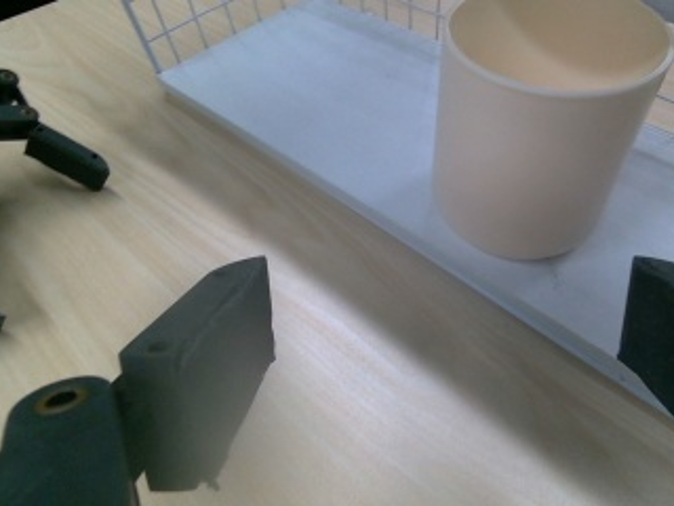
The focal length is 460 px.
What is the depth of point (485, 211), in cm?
19.5
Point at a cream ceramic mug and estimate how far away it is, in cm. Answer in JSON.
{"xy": [552, 64], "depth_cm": 20.8}
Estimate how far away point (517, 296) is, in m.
0.203
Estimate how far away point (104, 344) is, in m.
0.211
